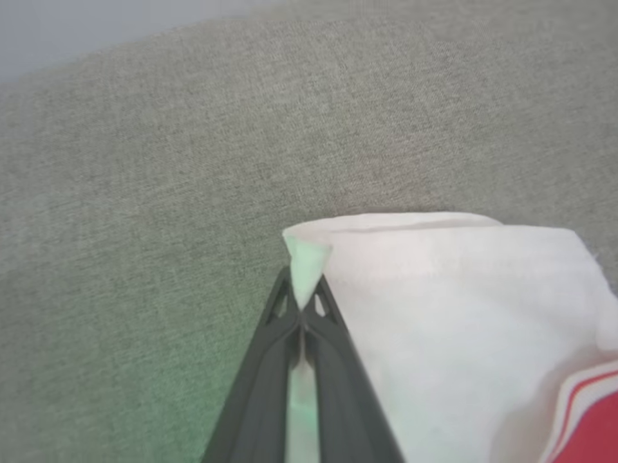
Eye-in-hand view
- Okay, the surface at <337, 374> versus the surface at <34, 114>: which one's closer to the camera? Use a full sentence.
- Looking at the surface at <337, 374> and the surface at <34, 114>, what sits nearer the lens is the surface at <337, 374>.
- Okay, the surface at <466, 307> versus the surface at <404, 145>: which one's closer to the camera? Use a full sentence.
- Looking at the surface at <466, 307> and the surface at <404, 145>, what sits nearer the lens is the surface at <466, 307>.
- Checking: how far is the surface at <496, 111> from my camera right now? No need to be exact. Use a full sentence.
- The surface at <496, 111> has a depth from the camera of 149 mm.
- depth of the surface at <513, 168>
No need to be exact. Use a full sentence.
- In camera coordinates, the surface at <513, 168> has a depth of 142 mm.
